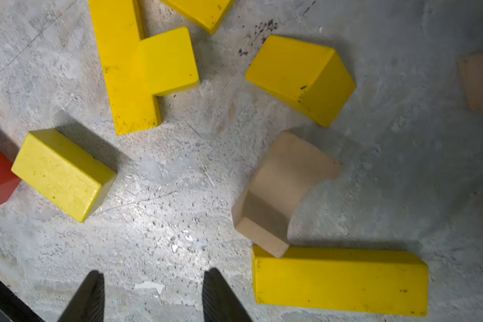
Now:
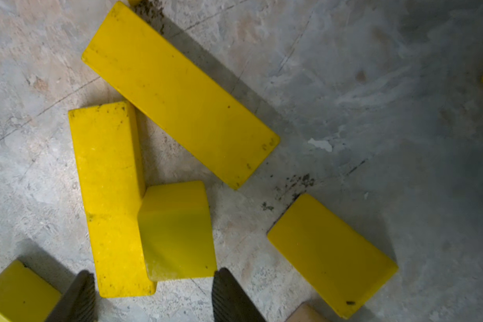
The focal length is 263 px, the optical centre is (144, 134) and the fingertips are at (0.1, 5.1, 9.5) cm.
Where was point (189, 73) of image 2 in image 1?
out of view
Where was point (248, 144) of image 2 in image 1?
out of view
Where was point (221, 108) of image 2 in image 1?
out of view
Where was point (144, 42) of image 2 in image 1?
out of view
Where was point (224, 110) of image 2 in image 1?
out of view
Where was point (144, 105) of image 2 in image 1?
out of view
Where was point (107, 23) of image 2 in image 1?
out of view
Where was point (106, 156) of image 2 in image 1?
[114, 19]
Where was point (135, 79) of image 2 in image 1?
out of view
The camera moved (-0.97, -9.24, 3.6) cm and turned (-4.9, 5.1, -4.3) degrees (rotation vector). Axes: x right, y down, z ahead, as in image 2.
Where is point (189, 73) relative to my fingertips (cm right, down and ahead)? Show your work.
Same point in image 1: out of view, so can't triangulate
Depth by eye ≈ 11.2 cm
Right of the camera ≈ 1.9 cm
Down from the camera ≈ -2.4 cm
Offset = (right, down, depth) - fingertips = (1.9, -2.4, 11.2) - (0.1, 5.1, 9.5) = (1.8, -7.5, 1.7) cm
Is that point where the fingertips would close? no
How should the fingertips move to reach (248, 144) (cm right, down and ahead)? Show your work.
Same point in image 1: out of view, so can't triangulate
Depth by eye ≈ 11.4 cm
Right of the camera = (x - centre x) · depth / focal length = (248 - 144) · 11.4 / 263 = 4.5 cm
Down from the camera = (y - centre y) · depth / focal length = (144 - 134) · 11.4 / 263 = 0.4 cm
Offset = (right, down, depth) - fingertips = (4.5, 0.4, 11.4) - (0.1, 5.1, 9.5) = (4.4, -4.7, 1.9) cm
Is that point where the fingertips would close? no
